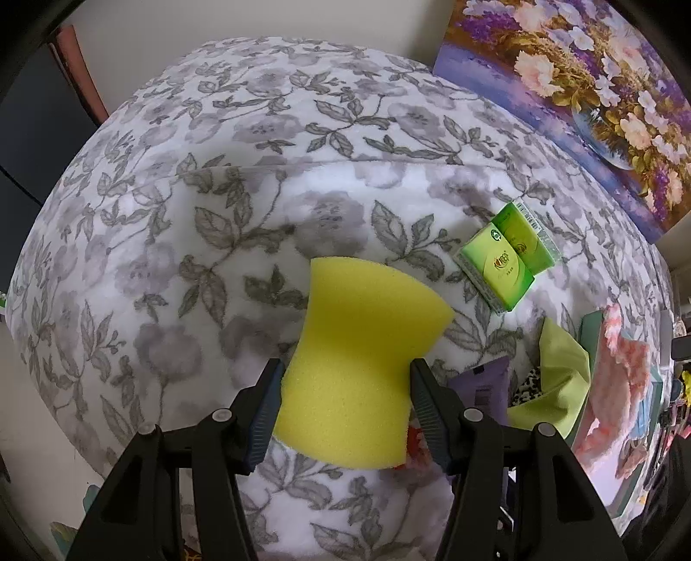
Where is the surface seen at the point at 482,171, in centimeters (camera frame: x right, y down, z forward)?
(14.2, -12.9, 22.4)

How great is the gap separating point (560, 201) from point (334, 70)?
35.2cm

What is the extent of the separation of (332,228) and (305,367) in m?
0.126

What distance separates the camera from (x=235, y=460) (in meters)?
0.061

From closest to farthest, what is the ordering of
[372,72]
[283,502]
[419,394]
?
1. [419,394]
2. [283,502]
3. [372,72]

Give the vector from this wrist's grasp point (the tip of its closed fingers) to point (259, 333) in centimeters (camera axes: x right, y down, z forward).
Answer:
(-6.0, -0.8, 5.1)

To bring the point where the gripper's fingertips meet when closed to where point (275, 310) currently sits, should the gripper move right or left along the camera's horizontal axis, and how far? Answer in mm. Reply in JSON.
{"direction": "left", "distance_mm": 49}

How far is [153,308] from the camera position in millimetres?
179

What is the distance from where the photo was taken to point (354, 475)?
0.160 metres

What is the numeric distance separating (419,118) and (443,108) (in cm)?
5.6

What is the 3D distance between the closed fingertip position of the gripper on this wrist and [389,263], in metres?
0.100

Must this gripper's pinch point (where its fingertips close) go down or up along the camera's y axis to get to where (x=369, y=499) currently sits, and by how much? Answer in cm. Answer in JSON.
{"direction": "down", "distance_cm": 11.7}

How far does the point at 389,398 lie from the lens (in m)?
0.114

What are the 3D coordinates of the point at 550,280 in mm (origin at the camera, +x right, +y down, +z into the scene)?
(212, -17, 213)

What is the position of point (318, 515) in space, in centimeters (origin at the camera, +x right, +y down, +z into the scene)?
(-1.9, 16.4, 14.9)

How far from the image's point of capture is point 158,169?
21.4cm

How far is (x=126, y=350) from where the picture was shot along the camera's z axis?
168 millimetres

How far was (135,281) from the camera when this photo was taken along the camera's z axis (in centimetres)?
18.3

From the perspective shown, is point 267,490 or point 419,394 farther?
point 267,490

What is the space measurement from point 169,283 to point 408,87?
1.226 ft

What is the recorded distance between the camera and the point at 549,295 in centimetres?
20.8

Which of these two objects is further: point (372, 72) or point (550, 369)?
point (372, 72)

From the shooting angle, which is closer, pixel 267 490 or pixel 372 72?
pixel 267 490

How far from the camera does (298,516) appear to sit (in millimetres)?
147

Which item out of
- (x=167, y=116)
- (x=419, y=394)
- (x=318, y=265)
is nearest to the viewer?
(x=419, y=394)

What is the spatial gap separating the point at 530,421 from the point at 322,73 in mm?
448

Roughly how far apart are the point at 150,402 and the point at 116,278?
4.73 inches
